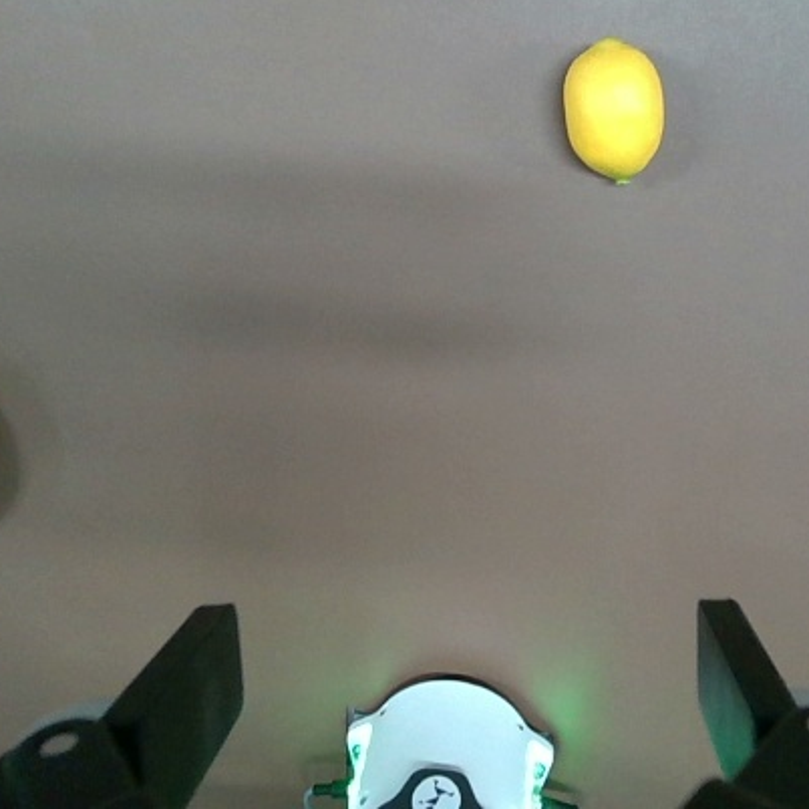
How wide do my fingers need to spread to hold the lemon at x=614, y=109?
About 0.063 metres.
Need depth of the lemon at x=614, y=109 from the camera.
About 0.482 metres.
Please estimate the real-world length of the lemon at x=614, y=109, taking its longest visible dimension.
About 0.089 metres.
